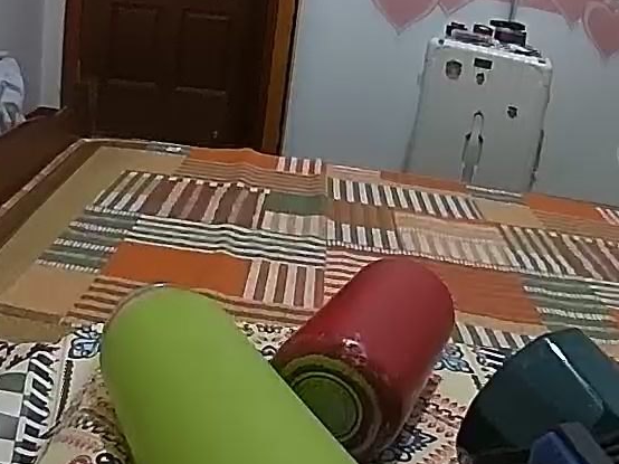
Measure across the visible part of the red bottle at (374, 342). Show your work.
Real span: about 5.7 cm
Opposite edges: (331, 297), (422, 393)
Apparent span = sqrt((422 - 331)^2 + (393 - 297)^2) = 132 px
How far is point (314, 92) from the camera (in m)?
2.198
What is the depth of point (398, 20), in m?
2.089
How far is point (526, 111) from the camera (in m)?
1.752
